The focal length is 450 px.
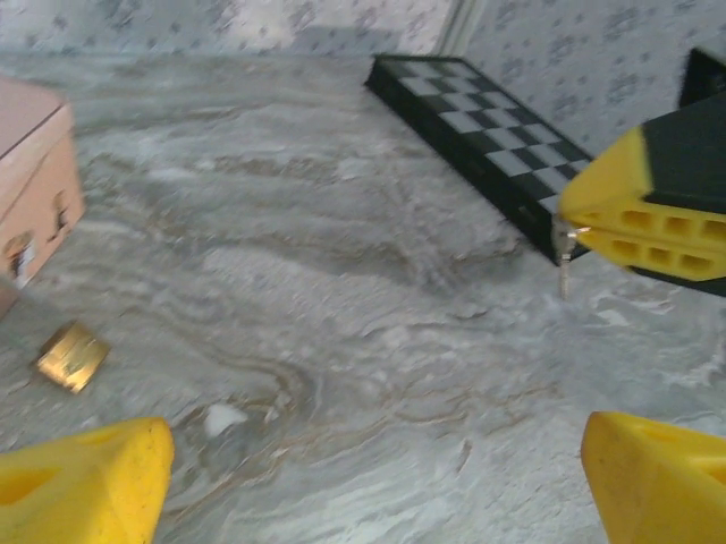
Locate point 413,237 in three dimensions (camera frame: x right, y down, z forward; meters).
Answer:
(0.041, -0.033, 0.411)

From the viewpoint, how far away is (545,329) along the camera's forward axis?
1.253 feet

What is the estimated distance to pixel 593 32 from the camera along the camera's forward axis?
2.109ft

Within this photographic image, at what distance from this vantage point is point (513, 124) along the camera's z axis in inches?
22.13

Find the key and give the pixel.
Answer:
(564,258)

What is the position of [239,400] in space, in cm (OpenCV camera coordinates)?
(-7.5, 7.5, 25.9)

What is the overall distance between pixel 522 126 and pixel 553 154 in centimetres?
6.0

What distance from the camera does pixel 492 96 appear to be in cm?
60.6

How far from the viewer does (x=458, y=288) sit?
38.3cm

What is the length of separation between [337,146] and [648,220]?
35.9 centimetres

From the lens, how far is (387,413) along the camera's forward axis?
282 mm

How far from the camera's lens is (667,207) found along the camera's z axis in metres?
0.15

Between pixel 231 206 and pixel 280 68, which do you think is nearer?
pixel 231 206

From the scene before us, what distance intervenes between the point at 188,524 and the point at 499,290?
0.968 ft

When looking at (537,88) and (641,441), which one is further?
(537,88)

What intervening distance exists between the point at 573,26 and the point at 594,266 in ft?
1.36

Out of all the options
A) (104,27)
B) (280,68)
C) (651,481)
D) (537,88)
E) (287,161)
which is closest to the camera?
(651,481)

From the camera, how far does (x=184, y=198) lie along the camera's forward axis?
0.35 metres
